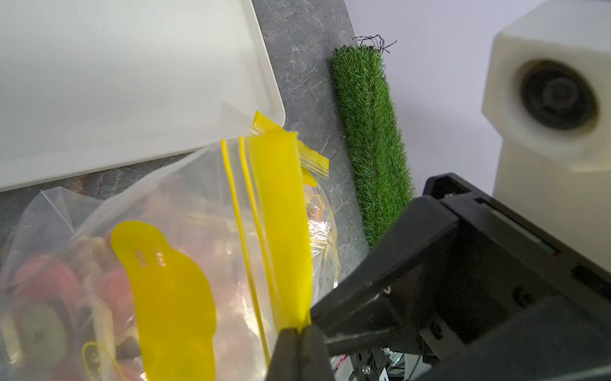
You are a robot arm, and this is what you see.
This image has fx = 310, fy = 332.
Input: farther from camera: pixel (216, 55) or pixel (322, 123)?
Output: Pixel (322, 123).
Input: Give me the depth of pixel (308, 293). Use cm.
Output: 8.9 centimetres.
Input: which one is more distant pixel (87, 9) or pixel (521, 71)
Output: Pixel (87, 9).
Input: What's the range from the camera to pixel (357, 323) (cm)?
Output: 12.3 centimetres.
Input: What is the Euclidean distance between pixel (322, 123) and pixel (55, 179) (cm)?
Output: 36.5 centimetres.
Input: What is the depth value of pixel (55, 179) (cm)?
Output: 21.0 centimetres.
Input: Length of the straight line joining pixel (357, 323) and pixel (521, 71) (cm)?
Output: 9.4 centimetres.
